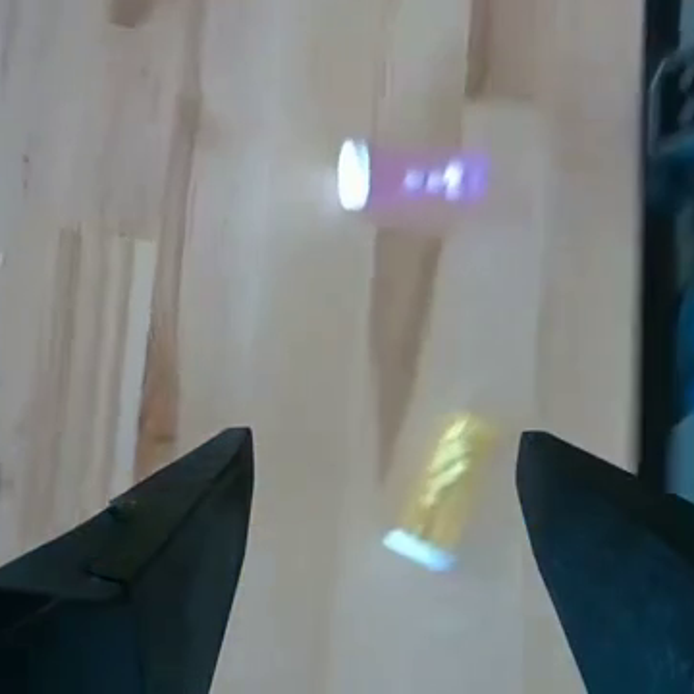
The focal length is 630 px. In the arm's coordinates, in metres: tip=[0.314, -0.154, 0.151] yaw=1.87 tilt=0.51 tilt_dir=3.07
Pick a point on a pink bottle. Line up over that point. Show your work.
Pink bottle: pixel (411, 180)
Going straight down, the gripper lands at: (290, 443)
Offset right in the image ≈ 0.055 m
Offset up in the image ≈ 0.120 m
Image right, in the arm's axes = (cos(yaw), sin(yaw)) = (cos(1.87), sin(1.87)) = (-0.295, 0.956)
Image up, in the arm's axes = (-sin(yaw), cos(yaw)) = (-0.956, -0.295)
Move = offset right · image right + offset up · image up = 0.055 · (-0.295, 0.956) + 0.120 · (-0.956, -0.295) = (-0.131, 0.017) m
New position = tip + move = (0.314, -0.154) + (-0.131, 0.017) = (0.183, -0.137) m
Distance to move = √((-0.131)² + 0.017²) = 0.132 m
Lined up to begin with (within 0.02 m)? 0.132 ≥ 0.02, so no
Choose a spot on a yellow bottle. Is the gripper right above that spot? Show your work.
Yellow bottle: pixel (432, 494)
Going straight down, the gripper lands at: (290, 443)
Offset right in the image ≈ 0.065 m
Offset up in the image ≈ -0.024 m
Image right, in the arm's axes = (cos(yaw), sin(yaw)) = (cos(1.87), sin(1.87)) = (-0.295, 0.956)
Image up, in the arm's axes = (-sin(yaw), cos(yaw)) = (-0.956, -0.295)
Move = offset right · image right + offset up · image up = 0.065 · (-0.295, 0.956) + (-0.024) · (-0.956, -0.295) = (0.004, 0.069) m
New position = tip + move = (0.314, -0.154) + (0.004, 0.069) = (0.318, -0.085) m
Distance to move = √(0.004² + 0.069²) = 0.069 m
Lined up (within 0.02 m)? 0.069 ≥ 0.02, so no
